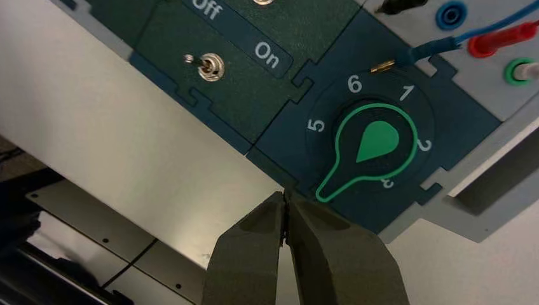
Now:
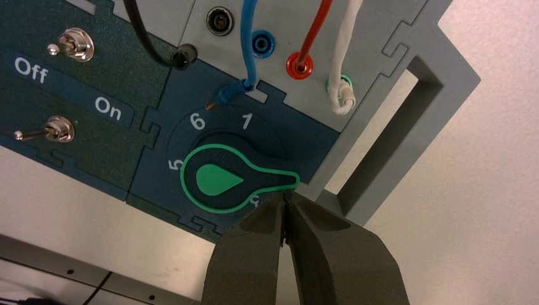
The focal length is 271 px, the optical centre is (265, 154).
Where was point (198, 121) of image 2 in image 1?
[355, 84]
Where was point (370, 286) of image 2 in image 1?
on the gripper
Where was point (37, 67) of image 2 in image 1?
[213, 3]
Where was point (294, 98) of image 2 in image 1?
[464, 78]
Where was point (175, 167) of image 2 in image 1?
[314, 127]
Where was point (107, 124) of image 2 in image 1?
[260, 71]
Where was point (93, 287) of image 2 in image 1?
[125, 262]
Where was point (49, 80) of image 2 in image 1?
[220, 17]
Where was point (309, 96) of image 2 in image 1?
[481, 77]
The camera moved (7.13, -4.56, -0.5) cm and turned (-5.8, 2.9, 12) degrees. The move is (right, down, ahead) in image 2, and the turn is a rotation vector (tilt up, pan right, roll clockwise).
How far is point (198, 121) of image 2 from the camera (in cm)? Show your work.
Same point in image 1: (355, 84)
Lens distortion: small
Corrected for the turn = (355, 84) rotated by (5.8, -2.9, -12) degrees = (323, 39)
Parallax in x = 323 - 198 = 125 px
Pixels from centre = 323 - 265 = 58 px
Depth = (focal length * move right - pixels from centre * move ahead) / parallax = (271 * 7.13 - 58 * (-0.5)) / 125 = (1932.23 - (-29)) / 125 = 1961.23 / 125 = 15.7 cm
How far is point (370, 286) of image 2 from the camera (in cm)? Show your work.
Same point in image 1: it moves with the camera, so can't triangulate
Depth by eye ≈ 7.0 cm
